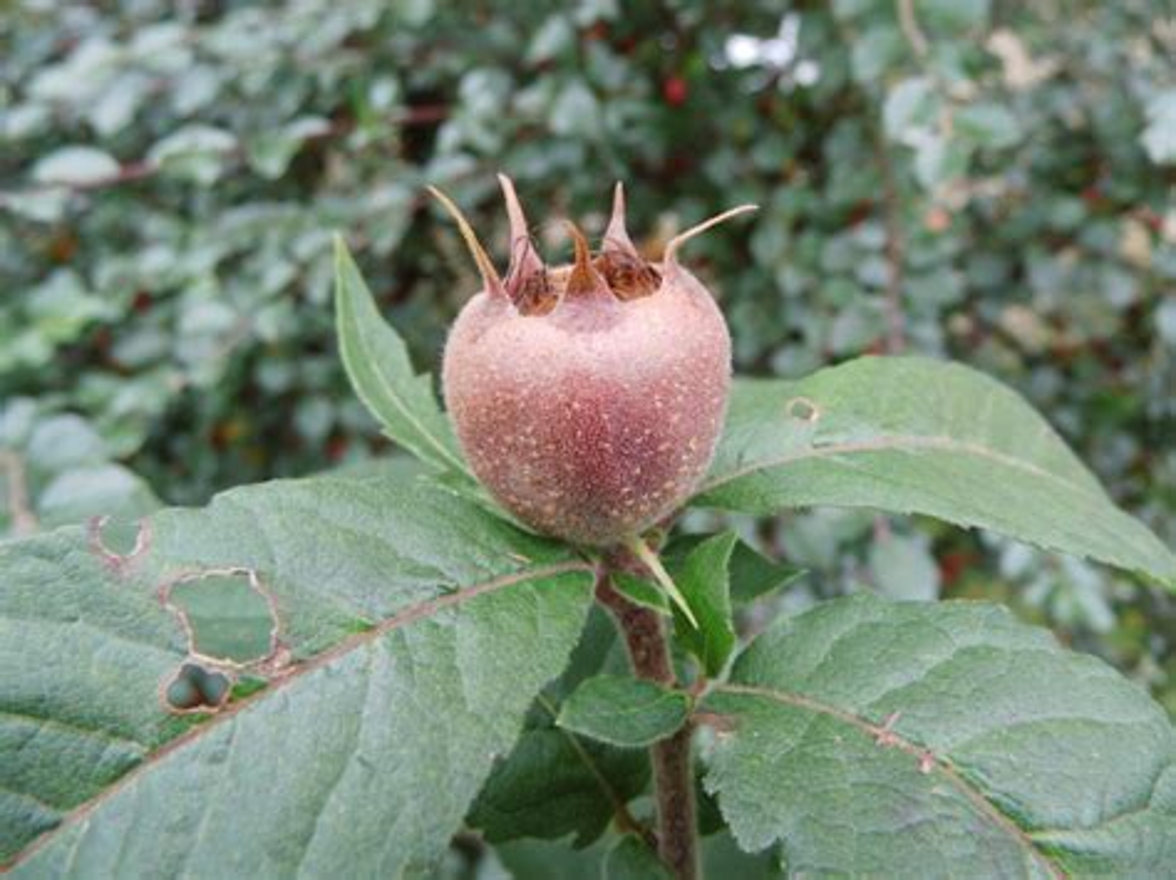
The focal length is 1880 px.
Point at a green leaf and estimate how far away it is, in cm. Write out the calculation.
Pixel: (388, 373)
Opposite edges: (336, 241), (442, 469)
Size in pixels = √((442 − 336)² + (469 − 241)²) = 251 px
Physical size ≈ 3.2 cm
Depth = focal length × physical size / size in pixels = 1880 × 3.2 / 251 = 24.0 cm
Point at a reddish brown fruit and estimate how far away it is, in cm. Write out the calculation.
Pixel: (589, 382)
Opposite edges: (569, 226), (609, 544)
Size in pixels = √((609 − 569)² + (544 − 226)²) = 321 px
Physical size ≈ 3.4 cm
Depth = focal length × physical size / size in pixels = 1880 × 3.4 / 321 = 19.9 cm
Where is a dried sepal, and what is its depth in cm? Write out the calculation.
Pixel: (524, 261)
Opposite edges: (504, 174), (537, 313)
Size in pixels = √((537 − 504)² + (313 − 174)²) = 143 px
Physical size ≈ 1.6 cm
Depth = focal length × physical size / size in pixels = 1880 × 1.6 / 143 = 21.0 cm
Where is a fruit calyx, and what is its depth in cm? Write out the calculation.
Pixel: (586, 264)
Opposite edges: (472, 256), (755, 209)
Size in pixels = √((755 − 472)² + (256 − 209)²) = 287 px
Physical size ≈ 3.1 cm
Depth = focal length × physical size / size in pixels = 1880 × 3.1 / 287 = 20.3 cm
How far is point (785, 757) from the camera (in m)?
0.194
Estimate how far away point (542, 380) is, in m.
0.195
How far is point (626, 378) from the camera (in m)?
0.195
